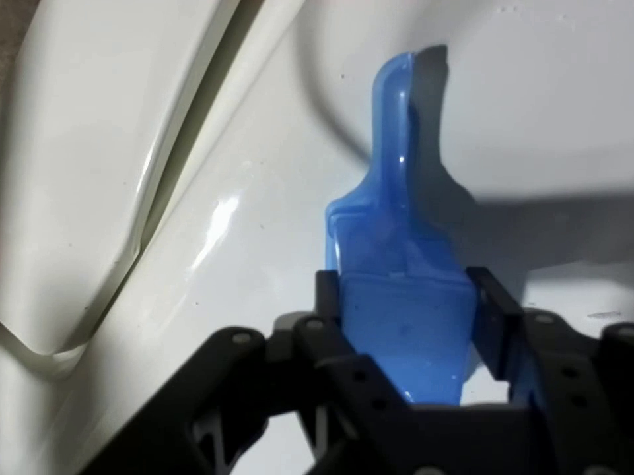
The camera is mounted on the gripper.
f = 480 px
pixel <67, 189> range from camera: 9.2 in
pixel <24, 210> range from camera: 9.8 in
pixel <464, 93> range from camera: 7.0 in
pixel <382, 64> range from camera: 6.9 in
pixel <364, 172> range from camera: 7.4 in
pixel <179, 212> range from camera: 8.1 in
